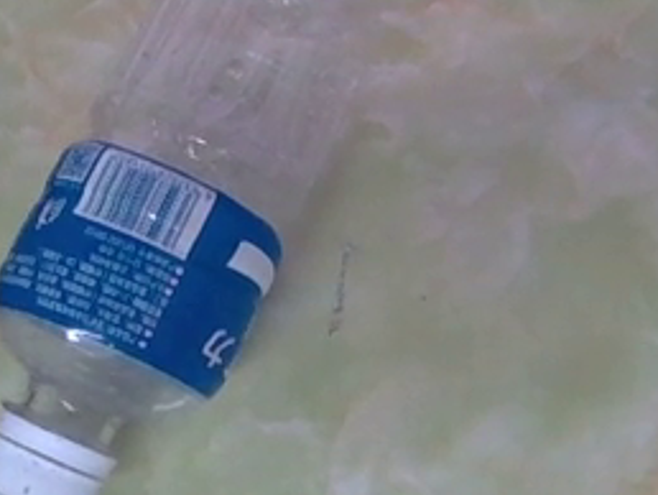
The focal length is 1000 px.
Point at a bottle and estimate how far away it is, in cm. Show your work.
Pixel: (136, 274)
Edge pixels: (55, 172), (271, 281)
Apparent span = √((271 - 55)² + (281 - 172)²) = 242 px
True span ≈ 6.0 cm
Depth = focal length × true span / apparent span = 1000 × 6.0 / 242 = 24.8 cm
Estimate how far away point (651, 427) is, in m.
0.25
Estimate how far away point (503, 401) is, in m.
0.26
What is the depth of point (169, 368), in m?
0.23
